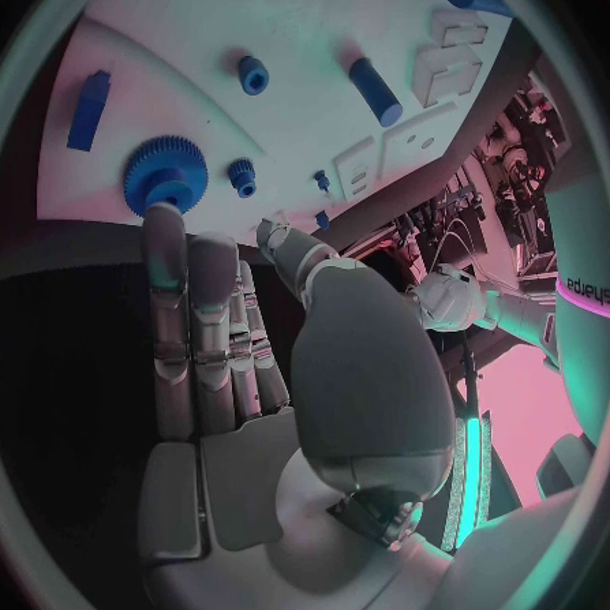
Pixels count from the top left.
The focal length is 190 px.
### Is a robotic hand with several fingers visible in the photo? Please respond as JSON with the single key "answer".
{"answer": "yes"}

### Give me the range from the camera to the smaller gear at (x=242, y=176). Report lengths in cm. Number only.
13.3

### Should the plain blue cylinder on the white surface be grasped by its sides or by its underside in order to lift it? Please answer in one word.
Sides

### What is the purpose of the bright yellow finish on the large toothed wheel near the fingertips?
The large toothed wheel is blue, not yellow.

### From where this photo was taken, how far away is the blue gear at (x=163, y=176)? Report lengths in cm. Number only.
8.4

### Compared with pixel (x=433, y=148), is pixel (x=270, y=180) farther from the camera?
no

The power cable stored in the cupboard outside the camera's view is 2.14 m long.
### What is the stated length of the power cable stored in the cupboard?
2.14 m

